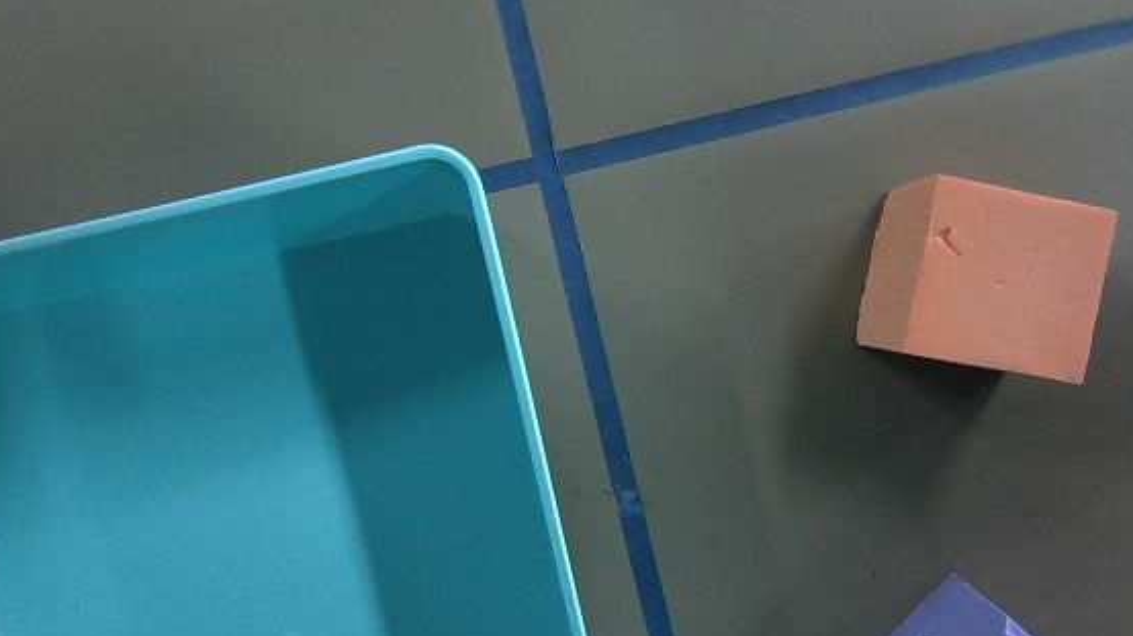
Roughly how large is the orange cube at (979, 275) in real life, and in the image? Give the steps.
Physical size ~ 7.9 cm
Edge pixels: (873, 253), (1099, 301)
Apparent size = sqrt((1099 - 873)**2 + (301 - 253)**2) = 231 px
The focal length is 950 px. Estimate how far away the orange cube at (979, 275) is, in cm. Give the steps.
Distance from the camera = focal length * physical size / apparent size = 950 * 7.9 / 231 = 32.5 cm
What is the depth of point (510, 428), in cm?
37.1
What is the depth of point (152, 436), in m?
0.367
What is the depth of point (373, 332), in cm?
36.8
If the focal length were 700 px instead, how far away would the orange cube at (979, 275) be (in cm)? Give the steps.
Distance from the camera = focal length * physical size / apparent size = 700 * 7.9 / 231 = 23.9 cm
